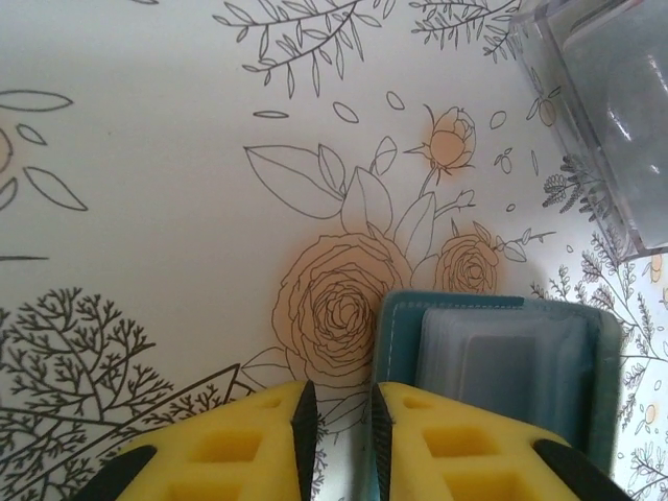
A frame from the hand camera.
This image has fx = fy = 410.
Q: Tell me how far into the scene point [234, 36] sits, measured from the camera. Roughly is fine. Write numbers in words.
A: Eighty-three millimetres.
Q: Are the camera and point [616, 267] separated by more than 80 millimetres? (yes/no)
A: Yes.
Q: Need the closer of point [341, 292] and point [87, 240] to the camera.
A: Point [87, 240].
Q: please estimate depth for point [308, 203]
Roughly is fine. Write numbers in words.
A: Ninety-three millimetres.
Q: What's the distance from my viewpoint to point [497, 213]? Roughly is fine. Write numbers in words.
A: One hundred twenty-five millimetres.
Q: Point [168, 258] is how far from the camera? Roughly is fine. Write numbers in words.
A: Seventy-eight millimetres.
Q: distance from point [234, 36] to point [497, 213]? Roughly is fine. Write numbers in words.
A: Eighty-nine millimetres.
